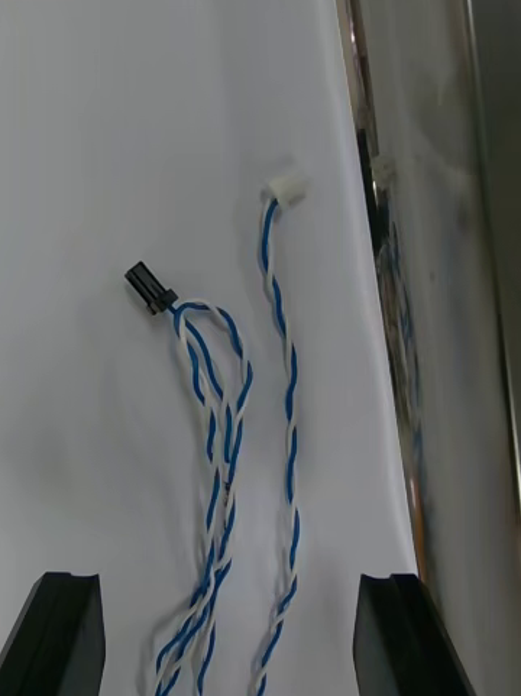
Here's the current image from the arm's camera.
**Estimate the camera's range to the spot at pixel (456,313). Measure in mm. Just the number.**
109

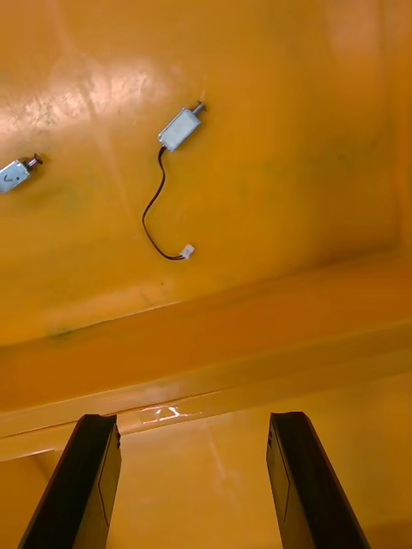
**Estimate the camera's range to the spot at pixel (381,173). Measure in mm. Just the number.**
188

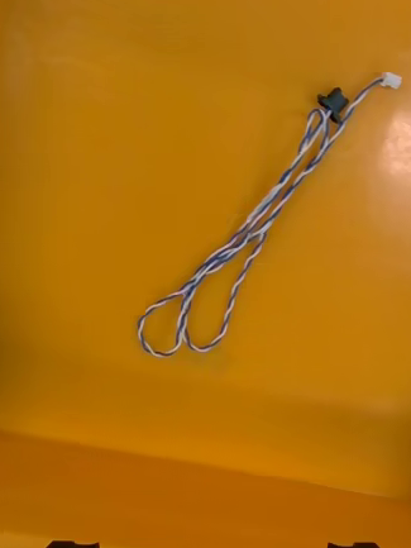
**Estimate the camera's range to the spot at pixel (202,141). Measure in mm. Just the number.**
232

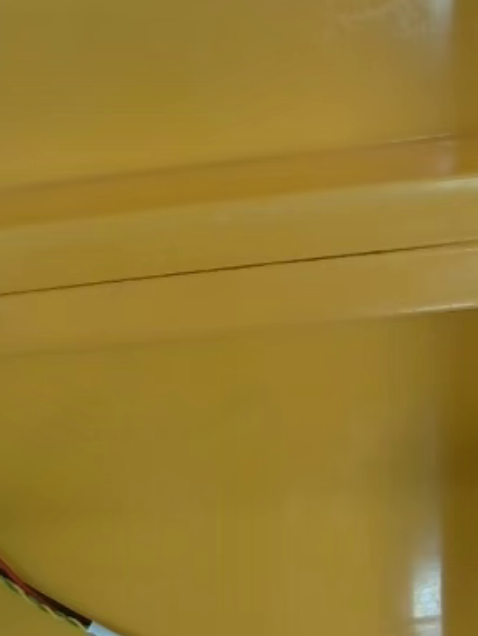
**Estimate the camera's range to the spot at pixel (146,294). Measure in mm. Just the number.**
163

